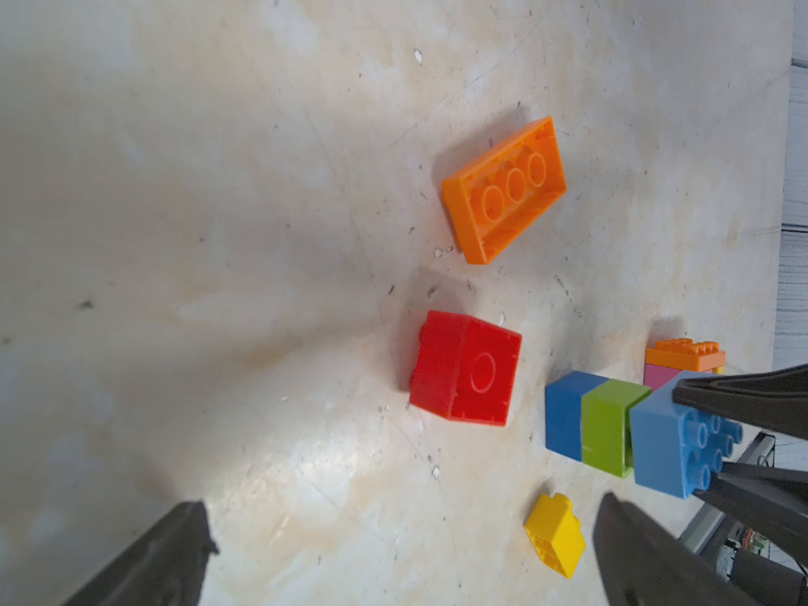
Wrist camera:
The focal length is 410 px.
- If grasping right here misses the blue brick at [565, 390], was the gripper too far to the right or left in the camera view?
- left
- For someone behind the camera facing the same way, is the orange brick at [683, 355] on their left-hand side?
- no
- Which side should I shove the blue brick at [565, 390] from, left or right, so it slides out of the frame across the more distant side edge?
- right
